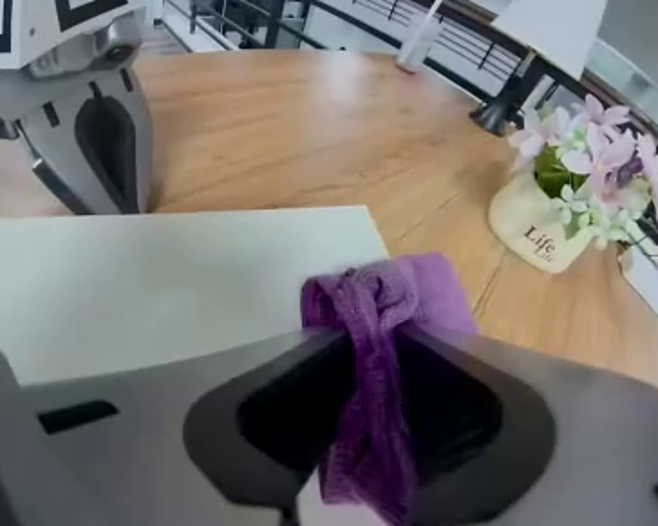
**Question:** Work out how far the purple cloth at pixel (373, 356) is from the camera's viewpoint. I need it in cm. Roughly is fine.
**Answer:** about 11 cm

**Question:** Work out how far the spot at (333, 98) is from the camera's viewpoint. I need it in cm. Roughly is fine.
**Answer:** about 38 cm

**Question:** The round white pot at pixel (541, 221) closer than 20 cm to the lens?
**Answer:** no

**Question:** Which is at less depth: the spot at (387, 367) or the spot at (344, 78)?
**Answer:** the spot at (387, 367)

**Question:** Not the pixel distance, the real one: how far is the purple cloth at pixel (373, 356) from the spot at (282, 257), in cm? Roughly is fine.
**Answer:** about 7 cm

